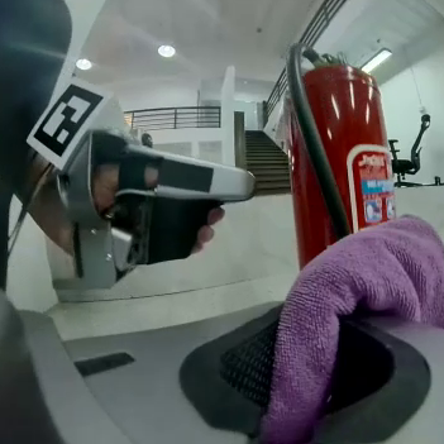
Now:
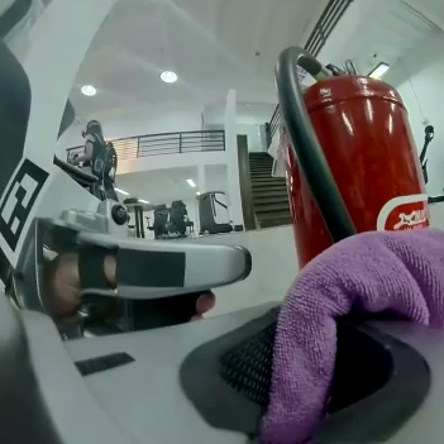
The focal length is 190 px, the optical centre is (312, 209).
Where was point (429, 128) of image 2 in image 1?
[426, 117]
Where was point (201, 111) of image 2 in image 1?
[198, 87]
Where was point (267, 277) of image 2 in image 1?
[262, 240]
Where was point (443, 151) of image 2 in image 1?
[438, 140]
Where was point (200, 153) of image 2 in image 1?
[195, 129]
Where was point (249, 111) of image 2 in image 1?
[247, 89]
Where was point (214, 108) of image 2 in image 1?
[211, 84]
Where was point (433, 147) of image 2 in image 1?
[428, 136]
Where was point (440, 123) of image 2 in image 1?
[438, 113]
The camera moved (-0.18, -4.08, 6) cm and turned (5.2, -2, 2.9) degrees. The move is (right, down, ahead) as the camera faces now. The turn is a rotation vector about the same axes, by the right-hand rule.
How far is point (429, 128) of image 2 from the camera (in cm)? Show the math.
Match in image 1: (426, 117)
Lens distortion: too large to triangulate
Estimated depth ≈ 224.4 cm
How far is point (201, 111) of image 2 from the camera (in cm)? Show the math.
Match in image 1: (198, 87)
Lens distortion: too large to triangulate
Estimated depth ≈ 601.2 cm
